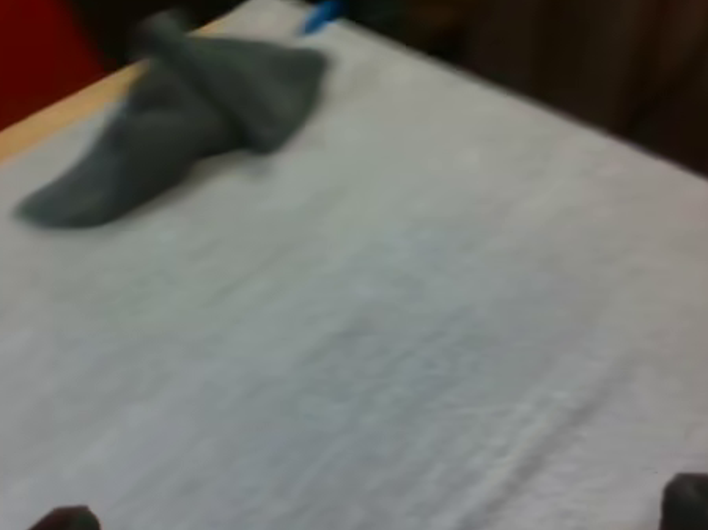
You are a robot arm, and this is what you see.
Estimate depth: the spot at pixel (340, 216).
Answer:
645 millimeters
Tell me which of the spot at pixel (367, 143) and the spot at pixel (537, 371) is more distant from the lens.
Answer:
The spot at pixel (367, 143)
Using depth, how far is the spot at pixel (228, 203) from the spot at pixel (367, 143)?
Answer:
120 millimeters
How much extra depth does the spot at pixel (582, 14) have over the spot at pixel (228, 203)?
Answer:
803 millimeters
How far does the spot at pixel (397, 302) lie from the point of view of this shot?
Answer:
586 millimeters
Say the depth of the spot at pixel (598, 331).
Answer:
574 millimeters
